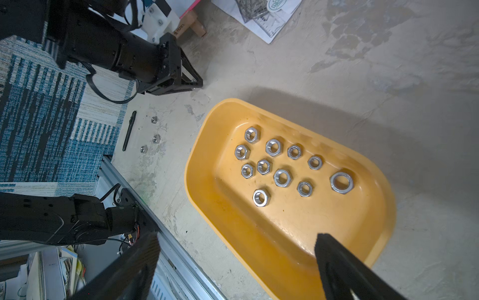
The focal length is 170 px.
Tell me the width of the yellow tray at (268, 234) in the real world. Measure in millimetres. 164
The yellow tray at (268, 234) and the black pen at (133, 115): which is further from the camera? black pen
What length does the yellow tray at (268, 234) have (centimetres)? 25.2
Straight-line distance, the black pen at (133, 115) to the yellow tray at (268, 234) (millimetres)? 524
